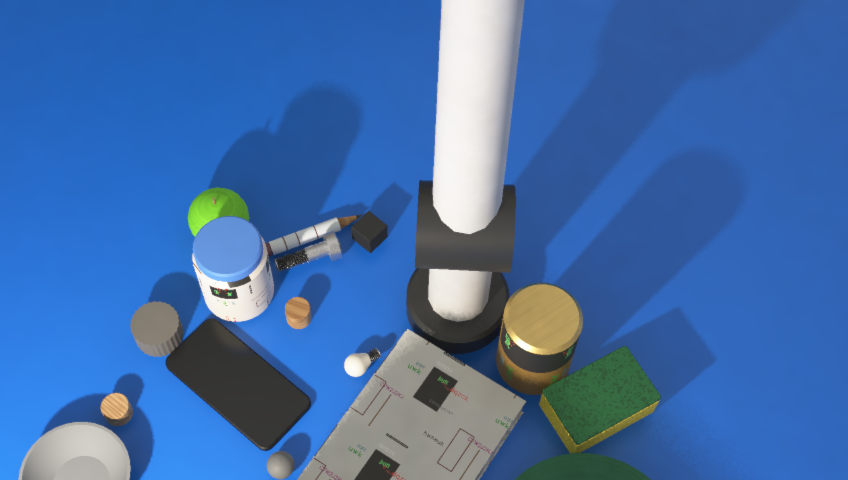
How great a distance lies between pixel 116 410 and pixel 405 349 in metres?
0.285

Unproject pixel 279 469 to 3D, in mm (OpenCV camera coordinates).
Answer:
(-136, 216, 1143)

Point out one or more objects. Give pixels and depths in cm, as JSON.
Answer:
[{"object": "cube", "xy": [369, 231], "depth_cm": 126.3}, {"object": "can", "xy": [538, 337], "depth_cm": 111.8}]

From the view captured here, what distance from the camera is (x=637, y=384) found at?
3.850 feet

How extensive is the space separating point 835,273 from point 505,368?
14.84 inches

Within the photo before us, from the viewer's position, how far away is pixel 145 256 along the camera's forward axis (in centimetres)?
127.5

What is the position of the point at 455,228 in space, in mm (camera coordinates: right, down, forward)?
(27, -10, 1056)

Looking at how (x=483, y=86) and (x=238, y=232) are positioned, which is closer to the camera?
(x=483, y=86)

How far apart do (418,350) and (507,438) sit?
0.400 feet

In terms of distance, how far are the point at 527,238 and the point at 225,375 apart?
13.66 inches

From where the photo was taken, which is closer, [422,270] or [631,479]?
[631,479]

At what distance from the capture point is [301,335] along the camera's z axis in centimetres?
123.5

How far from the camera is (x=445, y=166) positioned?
3.302 ft

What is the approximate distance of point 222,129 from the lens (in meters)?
1.352

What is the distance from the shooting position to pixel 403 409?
116.5cm

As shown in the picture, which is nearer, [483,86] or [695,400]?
[483,86]

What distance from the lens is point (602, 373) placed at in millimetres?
1178

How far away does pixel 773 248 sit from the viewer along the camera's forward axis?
1292 mm
